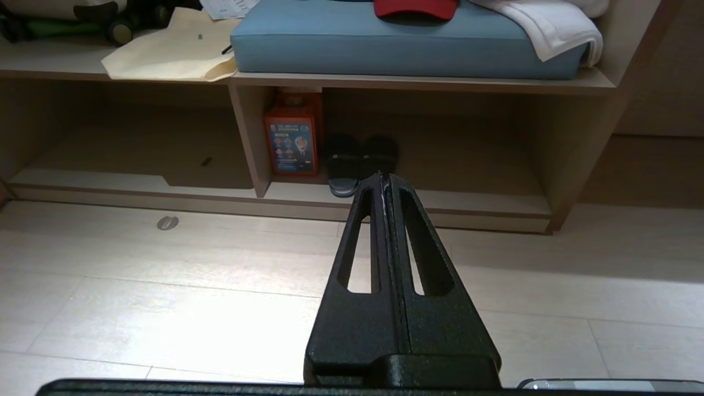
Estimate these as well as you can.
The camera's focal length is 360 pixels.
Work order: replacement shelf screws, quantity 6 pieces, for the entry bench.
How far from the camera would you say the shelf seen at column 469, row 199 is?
approx. 38.9 inches
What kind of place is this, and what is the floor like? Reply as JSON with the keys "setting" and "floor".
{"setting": "indoor room with a low wooden storage bench", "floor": "pale, wood-look planks or tiles"}
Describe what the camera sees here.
A black gripper points toward a low wooden bench with open compartments, standing on a pale floor. A blue cushion with a red item and white cloth on it rests on top, next to some paper. Inside the compartments are a red box and a pair of dark slippers.
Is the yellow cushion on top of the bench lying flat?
The cushion on the bench is lying flat, but it is blue, not yellow.
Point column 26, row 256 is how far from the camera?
approx. 37.3 inches
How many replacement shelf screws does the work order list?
6 pieces
